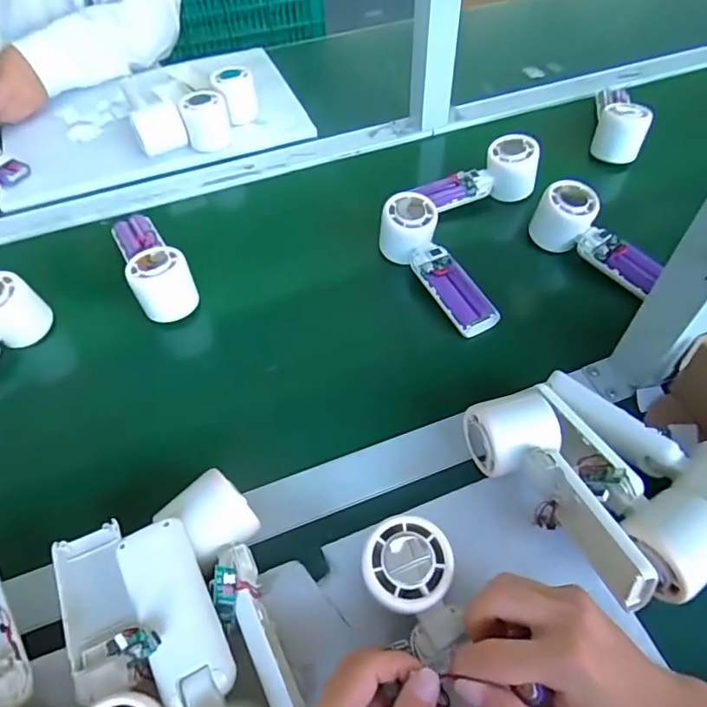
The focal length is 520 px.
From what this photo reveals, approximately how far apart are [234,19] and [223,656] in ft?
4.967

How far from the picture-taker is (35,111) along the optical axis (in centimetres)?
73.1

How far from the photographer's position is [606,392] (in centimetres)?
45.6

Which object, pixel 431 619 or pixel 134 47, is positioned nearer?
pixel 431 619

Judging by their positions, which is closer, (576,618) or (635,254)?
(576,618)

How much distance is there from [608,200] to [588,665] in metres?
0.627

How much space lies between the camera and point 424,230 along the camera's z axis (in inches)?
21.05

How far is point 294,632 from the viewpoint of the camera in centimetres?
34.7

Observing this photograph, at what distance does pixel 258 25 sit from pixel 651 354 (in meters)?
1.396

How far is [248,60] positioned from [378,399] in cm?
63.0

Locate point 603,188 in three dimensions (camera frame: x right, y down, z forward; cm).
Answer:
(34.2, -22.6, 71.5)

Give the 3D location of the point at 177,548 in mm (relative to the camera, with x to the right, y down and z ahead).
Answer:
(-111, 123, 330)

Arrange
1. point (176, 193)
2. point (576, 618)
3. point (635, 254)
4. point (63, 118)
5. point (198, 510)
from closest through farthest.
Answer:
point (576, 618) < point (198, 510) < point (635, 254) < point (176, 193) < point (63, 118)

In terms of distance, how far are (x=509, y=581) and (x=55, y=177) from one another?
695 millimetres

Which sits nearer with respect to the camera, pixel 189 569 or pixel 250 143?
pixel 189 569

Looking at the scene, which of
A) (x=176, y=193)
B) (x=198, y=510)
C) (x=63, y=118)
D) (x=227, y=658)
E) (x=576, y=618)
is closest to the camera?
(x=576, y=618)

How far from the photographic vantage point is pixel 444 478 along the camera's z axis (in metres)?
0.431

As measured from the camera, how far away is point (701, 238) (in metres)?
0.345

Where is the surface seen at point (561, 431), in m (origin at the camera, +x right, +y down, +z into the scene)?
(0.153, 0.058, 0.385)

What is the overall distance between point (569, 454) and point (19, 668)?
1.285 ft

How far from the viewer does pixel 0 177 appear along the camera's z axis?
647 millimetres

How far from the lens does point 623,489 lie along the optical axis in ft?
1.193

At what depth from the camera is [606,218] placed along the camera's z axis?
77.8 cm
